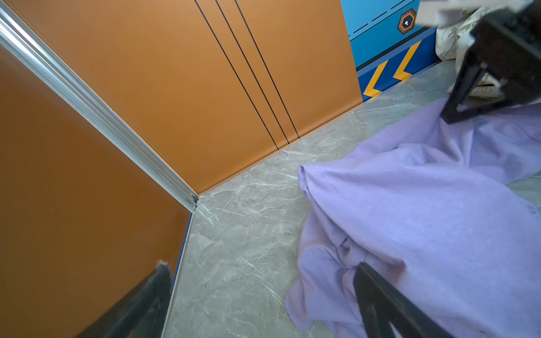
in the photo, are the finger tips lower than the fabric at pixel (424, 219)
yes
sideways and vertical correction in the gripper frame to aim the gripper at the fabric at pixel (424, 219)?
164 mm to the right, then 44 mm down
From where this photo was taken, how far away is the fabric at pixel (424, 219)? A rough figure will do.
about 192 mm
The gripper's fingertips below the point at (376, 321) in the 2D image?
no
